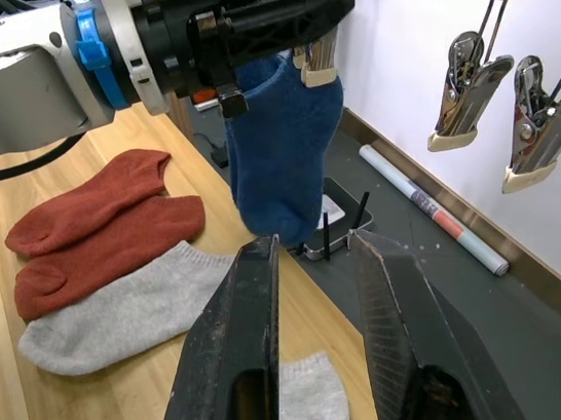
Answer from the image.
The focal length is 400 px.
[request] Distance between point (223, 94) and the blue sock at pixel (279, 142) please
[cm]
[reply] 10.6cm
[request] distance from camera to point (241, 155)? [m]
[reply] 0.307m
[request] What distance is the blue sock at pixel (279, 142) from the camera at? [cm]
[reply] 30.0cm
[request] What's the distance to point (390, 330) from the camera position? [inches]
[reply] 2.8in
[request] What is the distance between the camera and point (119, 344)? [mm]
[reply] 303mm
